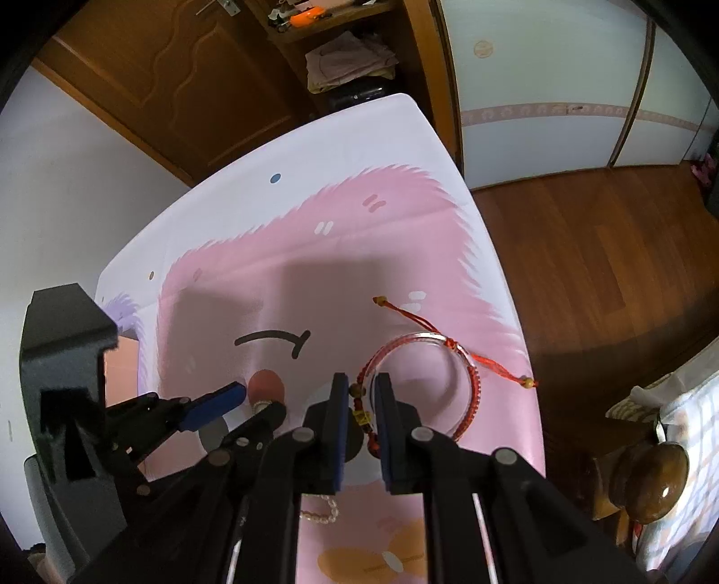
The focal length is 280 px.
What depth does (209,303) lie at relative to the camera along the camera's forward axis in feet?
0.743

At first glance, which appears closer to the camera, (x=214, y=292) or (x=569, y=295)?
(x=214, y=292)

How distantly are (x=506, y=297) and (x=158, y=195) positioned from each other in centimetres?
154.2

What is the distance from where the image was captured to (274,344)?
19.1 cm

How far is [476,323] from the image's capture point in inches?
5.93

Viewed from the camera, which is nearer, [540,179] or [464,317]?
[464,317]

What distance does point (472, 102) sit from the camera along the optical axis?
51.9 centimetres

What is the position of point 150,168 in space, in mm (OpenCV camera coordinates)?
(-1085, -729, 971)

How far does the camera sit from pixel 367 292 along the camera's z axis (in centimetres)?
17.8

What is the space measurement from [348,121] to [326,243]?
151mm

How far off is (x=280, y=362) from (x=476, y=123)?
0.787 meters

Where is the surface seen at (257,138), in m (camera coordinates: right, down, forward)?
(-0.524, -0.870, 1.128)

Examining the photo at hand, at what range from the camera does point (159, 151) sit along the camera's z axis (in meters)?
0.970

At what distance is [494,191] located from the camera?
0.866 m

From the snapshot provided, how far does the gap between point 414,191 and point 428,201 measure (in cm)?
1.5

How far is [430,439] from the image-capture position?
7.6 cm

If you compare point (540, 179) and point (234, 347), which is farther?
point (540, 179)

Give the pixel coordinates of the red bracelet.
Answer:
(449,359)
